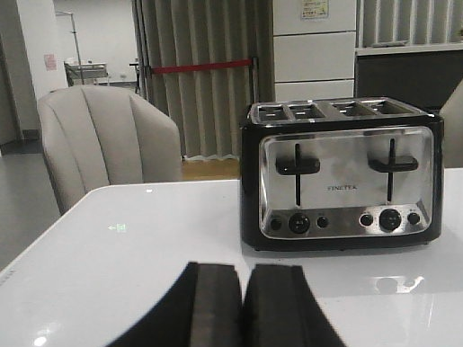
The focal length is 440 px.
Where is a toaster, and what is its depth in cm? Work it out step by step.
Location: (341, 174)
Opposite edges: (241, 175), (442, 171)
Apparent size = √((442 - 241)² + (175 - 171)²) = 201 px
Real size ≈ 24.8 cm
Distance = focal length × real size / apparent size = 440 × 24.8 / 201 = 54.3 cm
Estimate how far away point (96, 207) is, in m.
0.809
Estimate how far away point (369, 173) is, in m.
0.545
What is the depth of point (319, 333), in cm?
8.5
